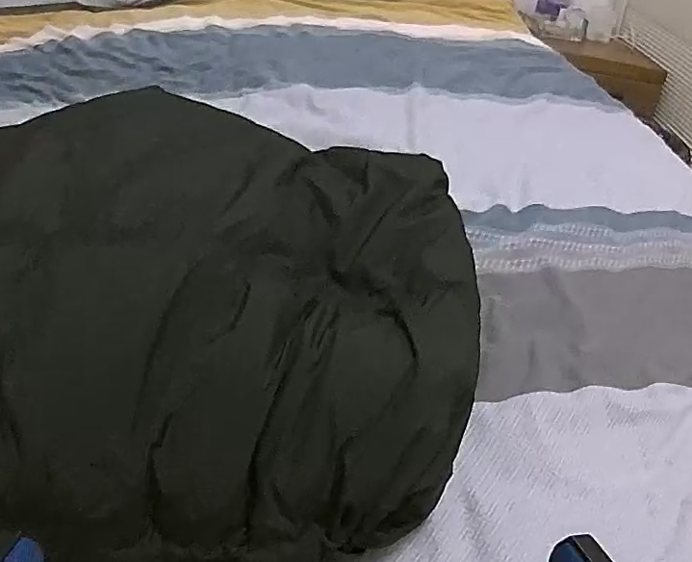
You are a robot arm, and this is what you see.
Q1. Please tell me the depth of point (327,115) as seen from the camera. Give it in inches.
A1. Roughly 29.2 inches from the viewpoint.

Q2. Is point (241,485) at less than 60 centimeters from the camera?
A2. yes

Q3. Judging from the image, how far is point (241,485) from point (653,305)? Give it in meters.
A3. Around 0.431 meters, point to point.

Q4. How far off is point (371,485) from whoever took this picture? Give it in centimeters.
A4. 25.9 centimeters or so.

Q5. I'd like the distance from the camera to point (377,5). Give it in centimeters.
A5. Close to 120.0 centimeters.

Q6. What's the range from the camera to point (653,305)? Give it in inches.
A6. I'd estimate 20.1 inches.

